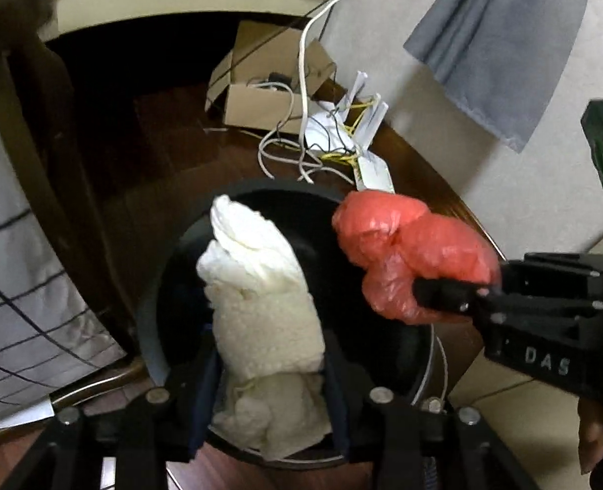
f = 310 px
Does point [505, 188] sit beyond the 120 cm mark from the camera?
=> No.
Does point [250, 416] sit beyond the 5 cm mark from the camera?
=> Yes.
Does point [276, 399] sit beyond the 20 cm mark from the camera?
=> No.
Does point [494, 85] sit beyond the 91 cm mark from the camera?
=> No.
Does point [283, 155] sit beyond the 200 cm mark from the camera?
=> No.
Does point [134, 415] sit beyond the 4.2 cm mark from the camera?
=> Yes.
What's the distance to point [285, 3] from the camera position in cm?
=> 62.4
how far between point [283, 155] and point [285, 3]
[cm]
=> 44.7
